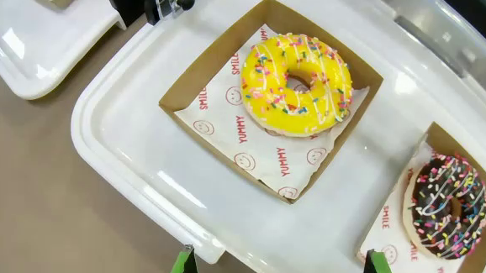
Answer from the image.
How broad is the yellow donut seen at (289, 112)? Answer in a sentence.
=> For the yellow donut seen at (289, 112), the width is 9.0 centimeters.
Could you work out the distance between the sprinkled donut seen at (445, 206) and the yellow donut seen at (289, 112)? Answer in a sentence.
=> The sprinkled donut seen at (445, 206) and the yellow donut seen at (289, 112) are 15.0 centimeters apart.
